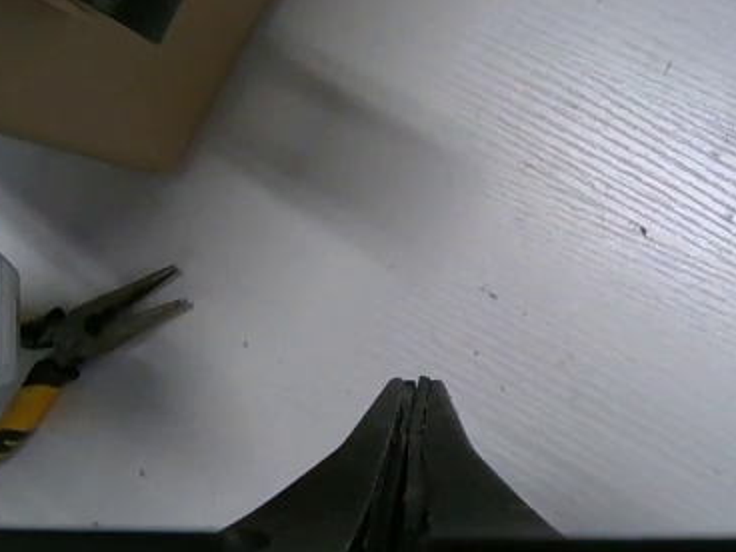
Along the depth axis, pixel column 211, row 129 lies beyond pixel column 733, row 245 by 10 centimetres.
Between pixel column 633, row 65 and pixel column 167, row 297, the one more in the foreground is pixel column 633, row 65.
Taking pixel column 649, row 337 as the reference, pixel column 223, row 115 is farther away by 9 centimetres.
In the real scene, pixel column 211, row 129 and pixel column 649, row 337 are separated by 21 centimetres, point to point.
